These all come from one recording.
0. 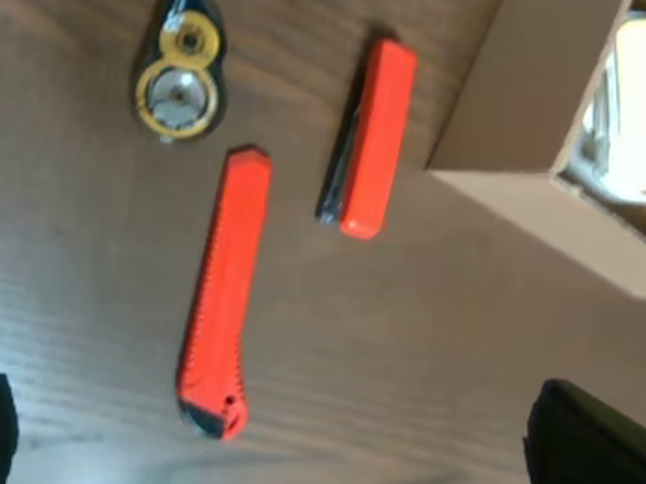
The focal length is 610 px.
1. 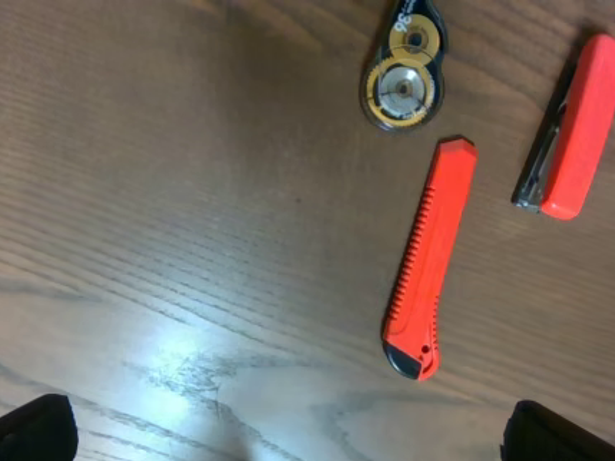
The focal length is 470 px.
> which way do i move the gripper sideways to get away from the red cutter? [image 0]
right
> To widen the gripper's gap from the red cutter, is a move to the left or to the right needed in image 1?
left
